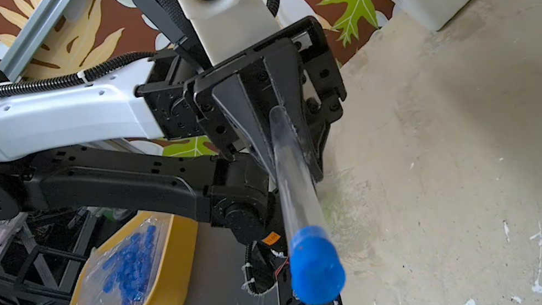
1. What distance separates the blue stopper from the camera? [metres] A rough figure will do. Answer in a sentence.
It's about 0.11 meters away.
